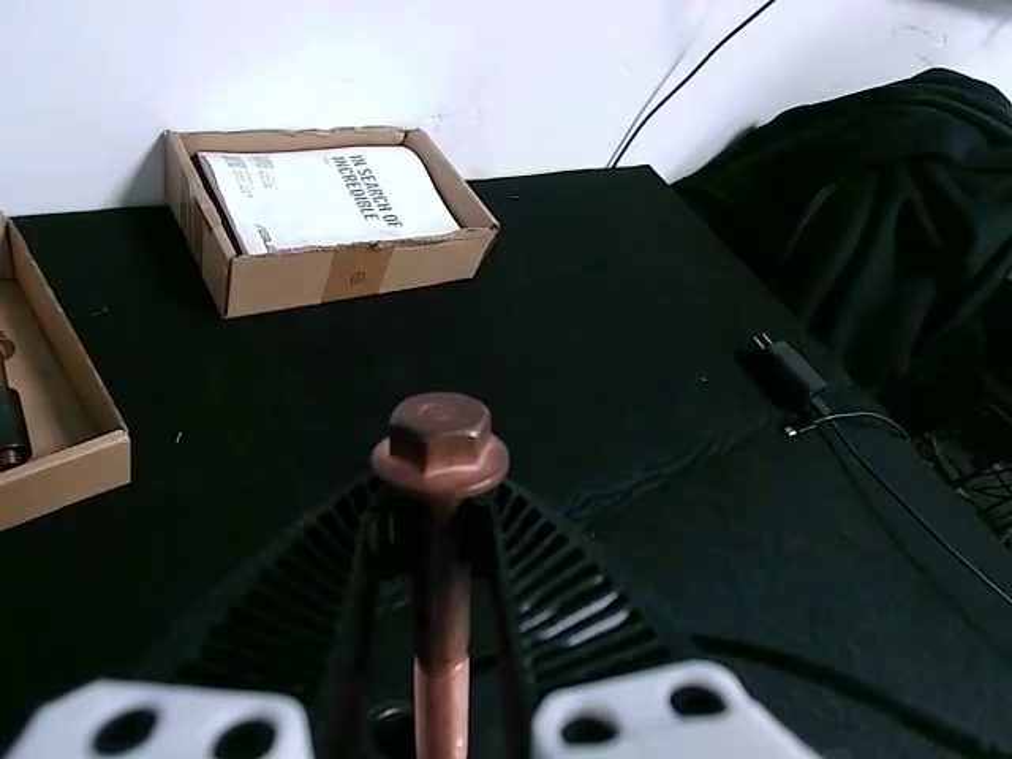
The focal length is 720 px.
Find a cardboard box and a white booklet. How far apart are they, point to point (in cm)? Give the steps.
Cardboard box: pixel (313, 275), depth ≈ 39.6 cm
White booklet: pixel (339, 196), depth ≈ 42.2 cm
Offset across the image ≈ 5.0 cm
Depth offset = 42.2 - 39.6 = 2.6 cm
Total distance = √(offset across the image² + depth offset²) = √(5.0² + 2.6²) = 5.6 cm
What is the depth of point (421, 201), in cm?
45.0
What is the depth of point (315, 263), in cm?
39.0
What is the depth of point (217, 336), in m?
0.378
